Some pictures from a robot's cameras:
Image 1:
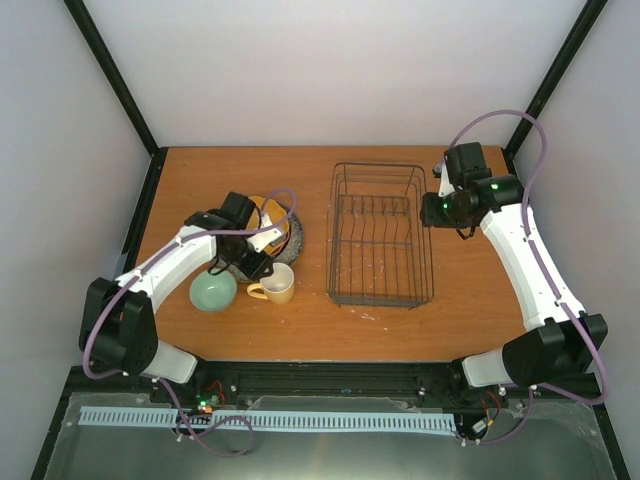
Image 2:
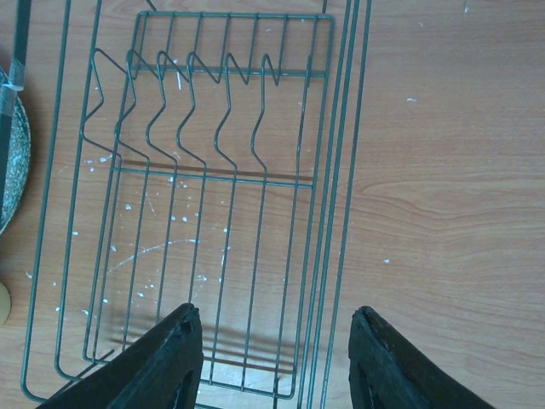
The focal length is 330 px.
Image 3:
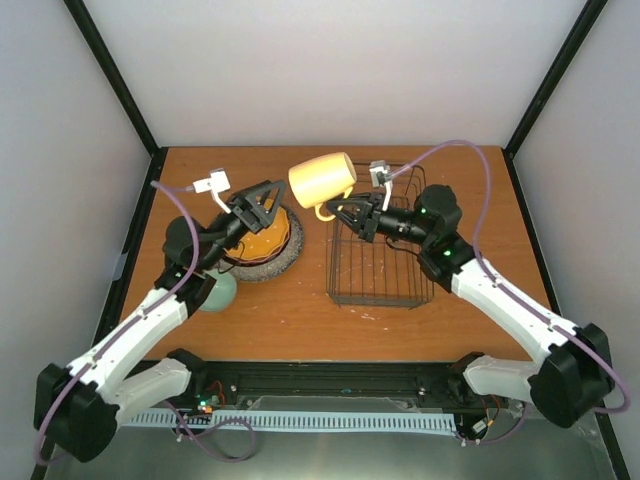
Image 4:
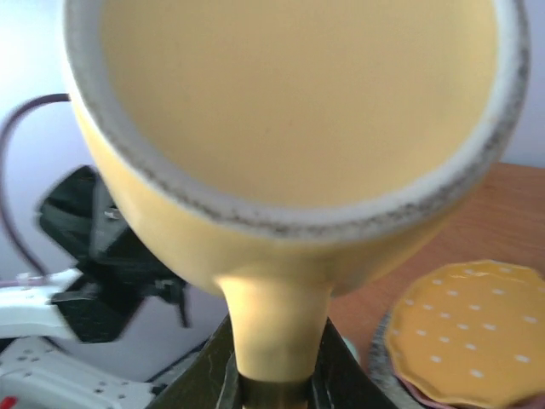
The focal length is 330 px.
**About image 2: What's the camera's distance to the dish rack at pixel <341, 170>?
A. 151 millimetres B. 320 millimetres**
B

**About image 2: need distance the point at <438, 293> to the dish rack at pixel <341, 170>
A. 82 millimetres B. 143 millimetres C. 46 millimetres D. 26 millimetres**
B

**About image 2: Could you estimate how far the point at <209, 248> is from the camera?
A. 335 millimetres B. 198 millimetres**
A

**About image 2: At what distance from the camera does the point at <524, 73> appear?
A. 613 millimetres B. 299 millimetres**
B

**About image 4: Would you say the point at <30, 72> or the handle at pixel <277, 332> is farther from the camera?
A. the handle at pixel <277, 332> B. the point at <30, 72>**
B

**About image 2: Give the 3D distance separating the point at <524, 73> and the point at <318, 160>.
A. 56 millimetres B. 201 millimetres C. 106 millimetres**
B

